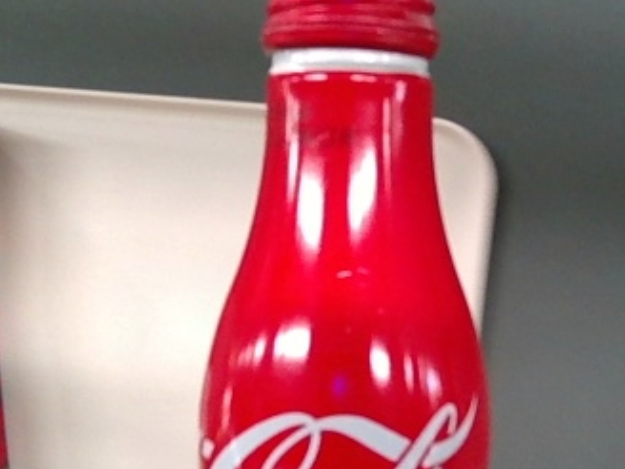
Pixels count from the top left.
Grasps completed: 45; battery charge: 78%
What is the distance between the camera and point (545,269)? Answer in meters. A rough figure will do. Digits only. 0.38
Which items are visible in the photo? A red bottle with a ridged cap, a pale tray, a grey surface and part of a red object at the left edge are visible.
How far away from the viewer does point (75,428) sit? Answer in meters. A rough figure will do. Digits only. 0.43
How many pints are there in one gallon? There are eight pints in one gallon.
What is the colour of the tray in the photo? The tray is cream-coloured.
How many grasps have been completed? 45 grasps
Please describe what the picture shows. The picture shows the upper part of a shiny red bottle with white script lettering in front of a pale tray on a grey surface.
